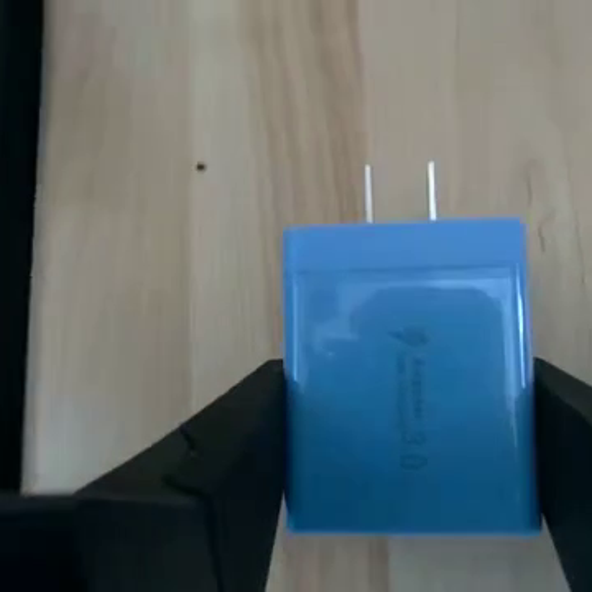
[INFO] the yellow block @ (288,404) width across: yellow block not visible
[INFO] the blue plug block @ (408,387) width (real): 4.2 cm
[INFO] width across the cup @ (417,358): cup not visible
